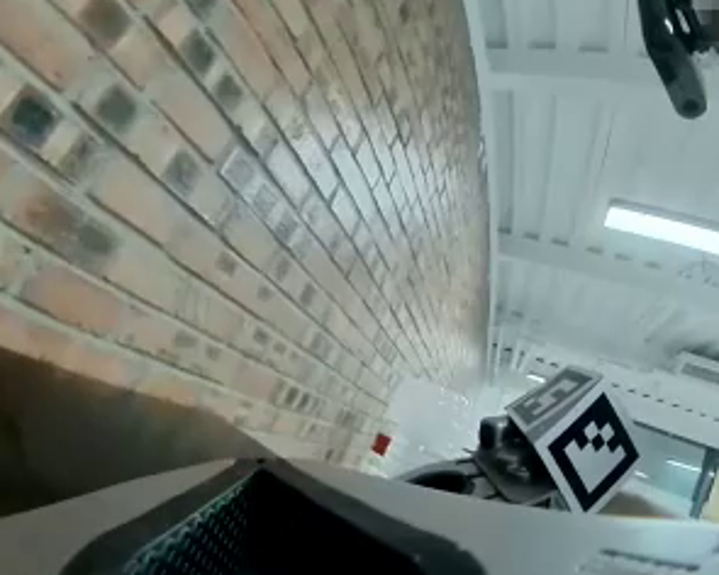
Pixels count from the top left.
(1) Say the depth of the spot at (396, 288). In inches, please. Return JSON.
Solution: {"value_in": 43.7}
(2) Relative to the camera, is the spot at (181, 154) nearer than the spot at (530, 52)? Return JSON.
Solution: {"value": true}
(3) Of the spot at (25, 261) and the spot at (483, 113), which lies nearer to the camera? Return JSON.
Solution: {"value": "spot at (25, 261)"}
(4) Next, the distance between the spot at (25, 261) and the spot at (181, 154). In inches, please. Return JSON.
Solution: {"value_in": 8.2}
(5) In terms of distance to the camera, which is greater: the spot at (483, 57) or the spot at (35, 52)? Return JSON.
Solution: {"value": "spot at (483, 57)"}
(6) I need the actual distance from the spot at (35, 52) to the spot at (396, 288), not the on-screen one. In inches, please. Return JSON.
Solution: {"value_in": 39.7}
(7) Could you tell me how far apart the spot at (483, 113) and the spot at (483, 57) really are? In inches, please. Return JSON.
Solution: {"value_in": 9.8}
